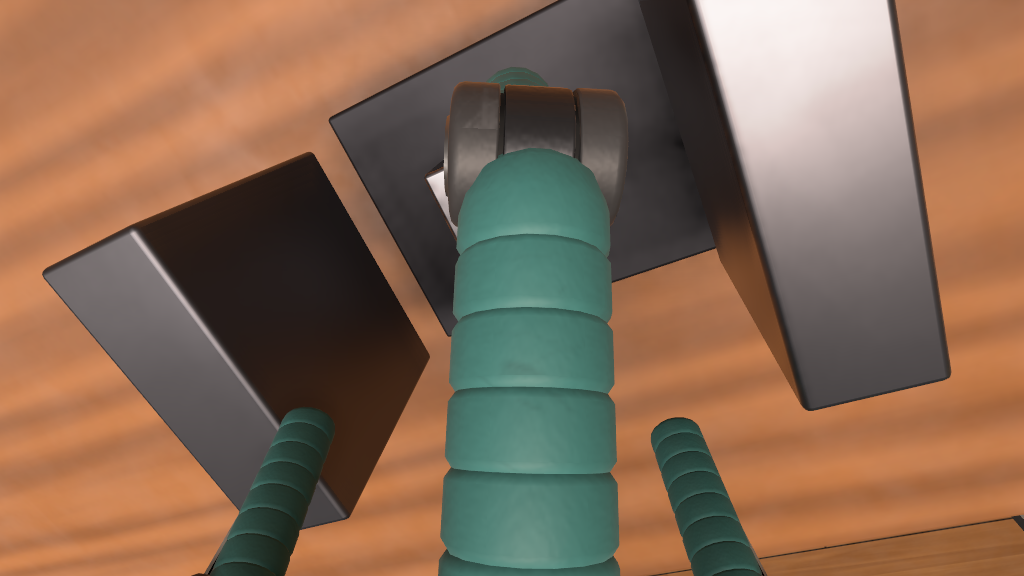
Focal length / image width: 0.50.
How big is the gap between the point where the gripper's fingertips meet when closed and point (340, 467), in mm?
71

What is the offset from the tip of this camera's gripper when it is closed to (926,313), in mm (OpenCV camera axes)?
(86, -9, -24)

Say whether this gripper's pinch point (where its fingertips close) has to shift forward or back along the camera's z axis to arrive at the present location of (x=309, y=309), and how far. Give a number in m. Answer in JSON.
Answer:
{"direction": "forward", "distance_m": 0.041}

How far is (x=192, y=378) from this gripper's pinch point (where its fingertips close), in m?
0.084

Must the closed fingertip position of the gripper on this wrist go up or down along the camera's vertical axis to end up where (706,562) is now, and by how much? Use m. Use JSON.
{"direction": "down", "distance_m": 0.045}

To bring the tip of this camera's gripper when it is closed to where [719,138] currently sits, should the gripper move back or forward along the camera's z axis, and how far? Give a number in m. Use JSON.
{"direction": "back", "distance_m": 0.025}

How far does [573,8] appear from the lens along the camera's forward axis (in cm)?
20.1

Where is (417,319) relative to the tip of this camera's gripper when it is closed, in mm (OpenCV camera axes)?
(-52, 5, 177)

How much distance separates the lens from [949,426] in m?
0.290

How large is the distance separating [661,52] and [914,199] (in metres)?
0.082

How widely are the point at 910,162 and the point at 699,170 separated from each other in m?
0.069

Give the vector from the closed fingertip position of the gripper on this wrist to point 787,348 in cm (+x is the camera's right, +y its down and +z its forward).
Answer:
(6.3, -0.1, -1.6)

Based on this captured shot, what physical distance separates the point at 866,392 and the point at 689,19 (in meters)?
0.087

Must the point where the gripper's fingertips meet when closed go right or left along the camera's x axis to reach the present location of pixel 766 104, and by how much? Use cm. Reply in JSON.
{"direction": "right", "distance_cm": 4.8}

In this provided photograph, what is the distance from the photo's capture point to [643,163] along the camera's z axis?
0.222 m

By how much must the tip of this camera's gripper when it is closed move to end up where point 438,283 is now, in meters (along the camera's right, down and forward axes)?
(-0.034, -0.016, 0.131)

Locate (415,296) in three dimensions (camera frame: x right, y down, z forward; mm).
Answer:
(-55, 5, 301)

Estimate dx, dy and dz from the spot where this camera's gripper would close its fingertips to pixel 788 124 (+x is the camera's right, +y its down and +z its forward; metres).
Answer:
(0.052, -0.043, -0.036)

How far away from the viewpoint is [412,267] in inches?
10.20

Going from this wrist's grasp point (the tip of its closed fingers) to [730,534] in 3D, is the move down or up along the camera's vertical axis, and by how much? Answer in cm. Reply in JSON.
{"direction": "down", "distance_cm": 4.0}
